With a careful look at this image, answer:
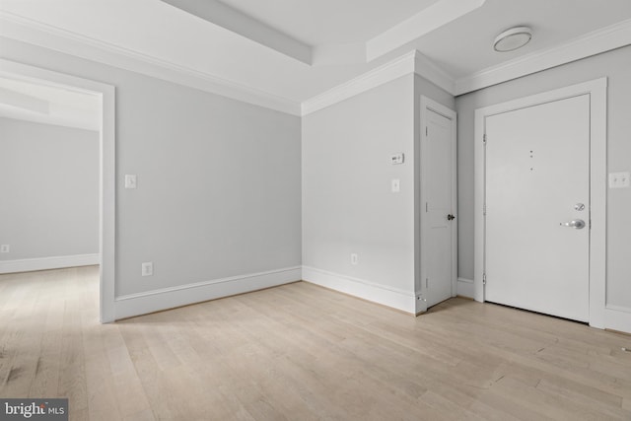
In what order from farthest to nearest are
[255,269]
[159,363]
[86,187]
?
[86,187]
[255,269]
[159,363]

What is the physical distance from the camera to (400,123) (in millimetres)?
2969

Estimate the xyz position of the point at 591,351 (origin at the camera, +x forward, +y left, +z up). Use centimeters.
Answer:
(211, -202, -103)

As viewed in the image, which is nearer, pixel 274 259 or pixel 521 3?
pixel 521 3

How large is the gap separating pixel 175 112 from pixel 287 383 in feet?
9.14

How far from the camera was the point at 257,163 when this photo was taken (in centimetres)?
373

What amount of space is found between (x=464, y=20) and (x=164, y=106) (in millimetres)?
2863

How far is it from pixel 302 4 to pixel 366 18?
59cm

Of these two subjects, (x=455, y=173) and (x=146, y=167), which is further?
(x=455, y=173)

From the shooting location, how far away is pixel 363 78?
10.8ft

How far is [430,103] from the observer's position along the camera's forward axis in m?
3.03

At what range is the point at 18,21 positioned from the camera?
2.23m

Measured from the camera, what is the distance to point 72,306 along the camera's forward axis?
3.10 metres

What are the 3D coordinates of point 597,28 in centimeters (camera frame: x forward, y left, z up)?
(238, -234, 151)

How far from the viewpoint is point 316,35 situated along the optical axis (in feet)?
9.24

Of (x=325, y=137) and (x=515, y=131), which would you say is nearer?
(x=515, y=131)

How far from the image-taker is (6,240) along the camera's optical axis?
464 cm

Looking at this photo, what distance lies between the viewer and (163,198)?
297 centimetres

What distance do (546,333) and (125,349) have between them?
11.1ft

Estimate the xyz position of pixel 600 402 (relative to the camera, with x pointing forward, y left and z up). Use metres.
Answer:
(1.56, -1.55, -1.05)

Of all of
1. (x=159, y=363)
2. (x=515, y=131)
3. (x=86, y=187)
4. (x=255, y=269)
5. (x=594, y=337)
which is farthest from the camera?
(x=86, y=187)

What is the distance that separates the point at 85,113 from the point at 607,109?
6858 millimetres

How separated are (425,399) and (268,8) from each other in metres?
3.03
